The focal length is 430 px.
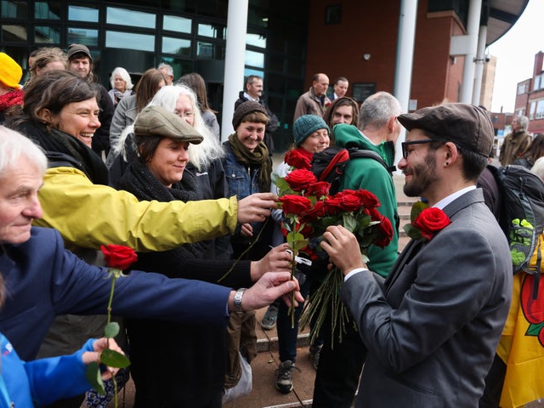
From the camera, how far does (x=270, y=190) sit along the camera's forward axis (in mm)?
4168

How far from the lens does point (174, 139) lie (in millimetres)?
2197

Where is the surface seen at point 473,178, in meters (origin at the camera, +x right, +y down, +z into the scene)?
(0.86, -0.11, 1.82)

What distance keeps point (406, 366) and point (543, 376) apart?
7.05 feet

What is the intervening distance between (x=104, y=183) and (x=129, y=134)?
1.34ft

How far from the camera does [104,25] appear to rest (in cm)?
1292

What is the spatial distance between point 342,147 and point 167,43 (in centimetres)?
1218

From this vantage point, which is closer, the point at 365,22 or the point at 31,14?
the point at 31,14

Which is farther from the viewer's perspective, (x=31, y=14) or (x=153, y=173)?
(x=31, y=14)

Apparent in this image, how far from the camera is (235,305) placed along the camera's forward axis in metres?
1.74

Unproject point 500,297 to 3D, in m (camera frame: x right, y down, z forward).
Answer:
(0.86, 0.35, 1.60)

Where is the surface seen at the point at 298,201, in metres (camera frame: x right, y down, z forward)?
(0.11, -0.01, 1.75)

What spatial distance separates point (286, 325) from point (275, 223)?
904 mm

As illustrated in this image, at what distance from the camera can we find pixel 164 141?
7.21ft

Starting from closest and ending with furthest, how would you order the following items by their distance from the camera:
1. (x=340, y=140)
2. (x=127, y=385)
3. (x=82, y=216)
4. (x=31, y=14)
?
(x=82, y=216)
(x=340, y=140)
(x=127, y=385)
(x=31, y=14)

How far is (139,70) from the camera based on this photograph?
42.9 ft

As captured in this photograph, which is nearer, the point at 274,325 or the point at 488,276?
the point at 488,276

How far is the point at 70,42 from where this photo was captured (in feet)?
41.9

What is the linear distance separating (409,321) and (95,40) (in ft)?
45.6

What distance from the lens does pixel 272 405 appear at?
11.0ft

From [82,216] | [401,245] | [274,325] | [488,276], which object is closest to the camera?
[488,276]

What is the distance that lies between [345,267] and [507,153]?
623cm

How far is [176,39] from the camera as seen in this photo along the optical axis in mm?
13595
